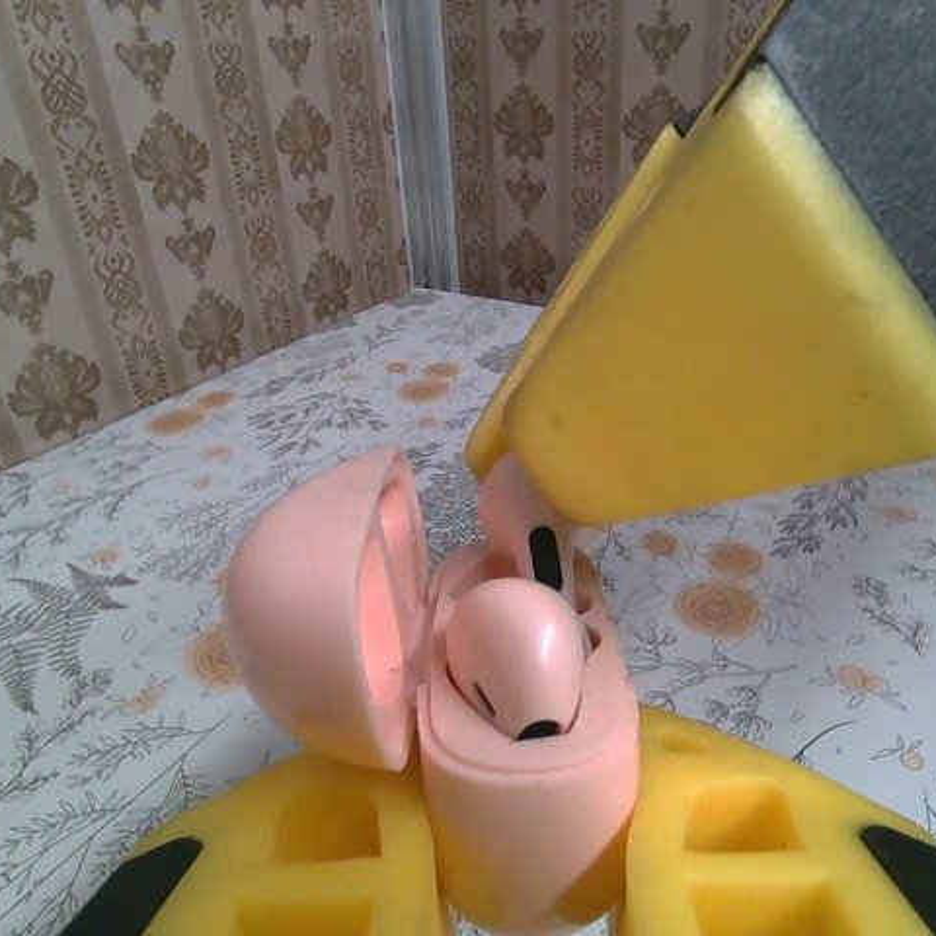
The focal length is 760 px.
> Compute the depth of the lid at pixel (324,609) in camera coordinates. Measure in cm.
6.0
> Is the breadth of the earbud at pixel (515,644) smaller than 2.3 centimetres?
Yes
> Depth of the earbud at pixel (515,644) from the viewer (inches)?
2.6
